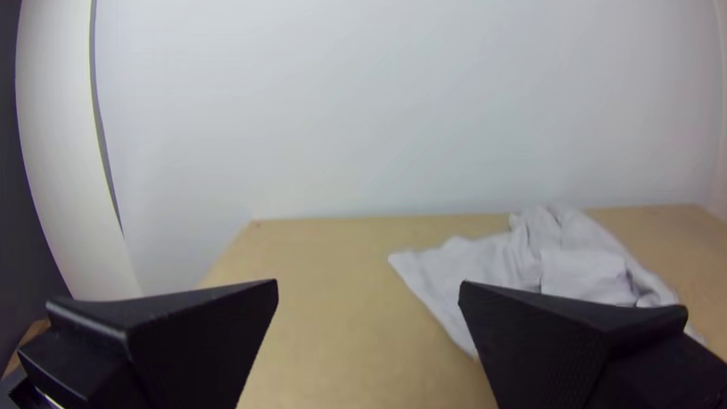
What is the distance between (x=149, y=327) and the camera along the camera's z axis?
0.042m

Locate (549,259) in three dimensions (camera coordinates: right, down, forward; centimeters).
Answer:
(25.2, 7.5, 36.2)

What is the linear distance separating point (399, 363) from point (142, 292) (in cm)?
78.6

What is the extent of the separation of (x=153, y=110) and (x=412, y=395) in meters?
0.646

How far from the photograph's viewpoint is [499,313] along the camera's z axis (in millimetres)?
77

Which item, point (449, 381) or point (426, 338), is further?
point (426, 338)

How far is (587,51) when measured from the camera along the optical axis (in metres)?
0.448

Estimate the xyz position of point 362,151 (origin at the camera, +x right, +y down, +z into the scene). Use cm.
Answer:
(-0.2, -9.3, 53.9)

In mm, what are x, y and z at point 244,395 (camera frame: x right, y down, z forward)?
(-107, 171, 223)

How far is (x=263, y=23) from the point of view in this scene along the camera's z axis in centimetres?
44.7

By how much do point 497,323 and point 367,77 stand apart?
48.2 cm

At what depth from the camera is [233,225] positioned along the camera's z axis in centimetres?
59.4

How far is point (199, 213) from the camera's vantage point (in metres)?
0.584

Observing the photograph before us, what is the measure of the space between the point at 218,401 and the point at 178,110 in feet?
1.948

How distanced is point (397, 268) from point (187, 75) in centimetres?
50.6

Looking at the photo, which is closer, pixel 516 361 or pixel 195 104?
pixel 516 361

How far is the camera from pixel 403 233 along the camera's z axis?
0.508 m

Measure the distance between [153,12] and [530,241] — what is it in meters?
0.820

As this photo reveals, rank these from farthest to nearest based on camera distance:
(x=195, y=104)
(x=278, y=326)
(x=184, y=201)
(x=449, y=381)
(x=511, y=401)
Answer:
(x=184, y=201) → (x=195, y=104) → (x=278, y=326) → (x=449, y=381) → (x=511, y=401)

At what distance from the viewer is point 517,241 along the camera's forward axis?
43.2 centimetres

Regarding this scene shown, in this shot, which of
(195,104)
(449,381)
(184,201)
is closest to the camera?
(449,381)

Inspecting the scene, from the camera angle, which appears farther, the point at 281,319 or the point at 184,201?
the point at 184,201

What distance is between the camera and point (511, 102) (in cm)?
50.1
